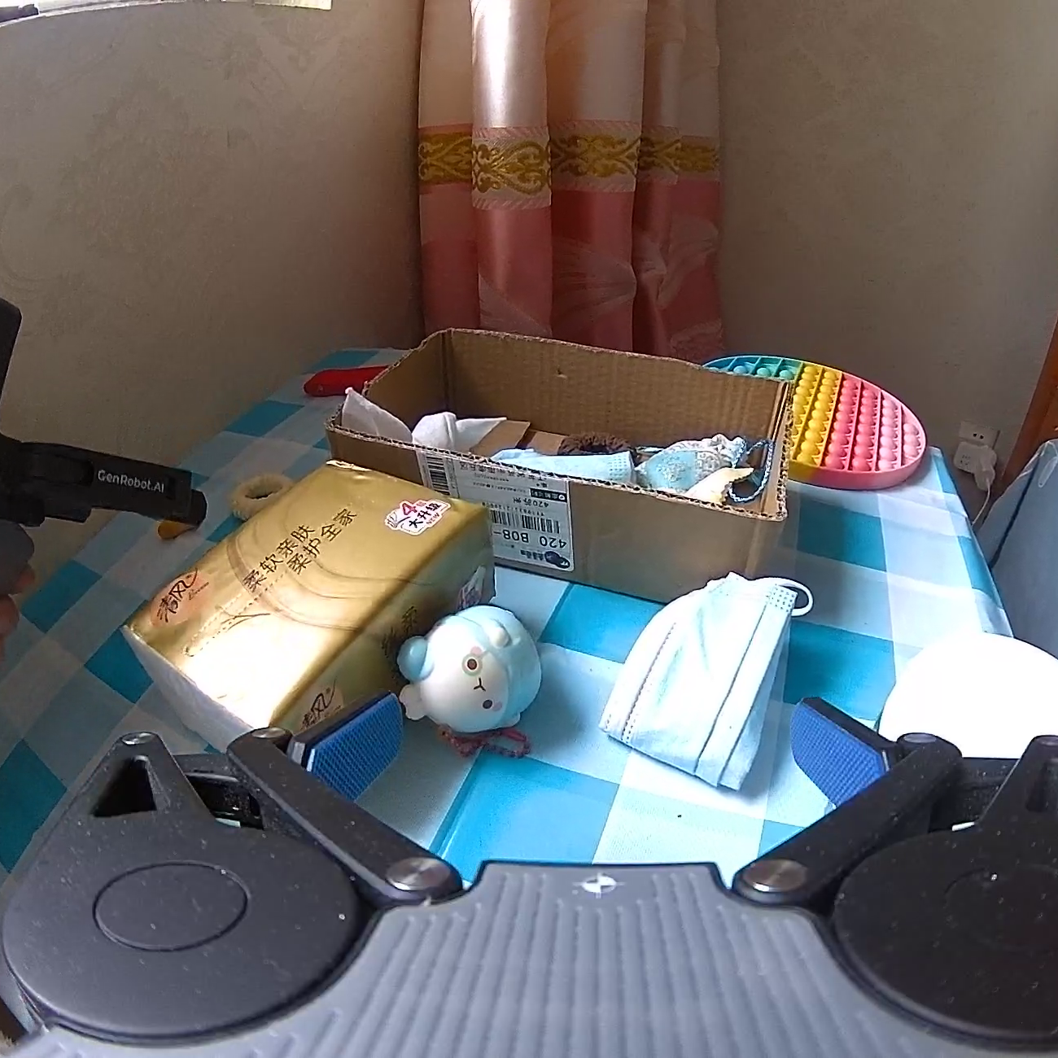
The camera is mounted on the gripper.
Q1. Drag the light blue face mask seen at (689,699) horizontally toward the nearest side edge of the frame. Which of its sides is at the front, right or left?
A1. right

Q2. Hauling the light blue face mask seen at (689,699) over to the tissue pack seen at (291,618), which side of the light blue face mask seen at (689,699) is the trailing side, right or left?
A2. right

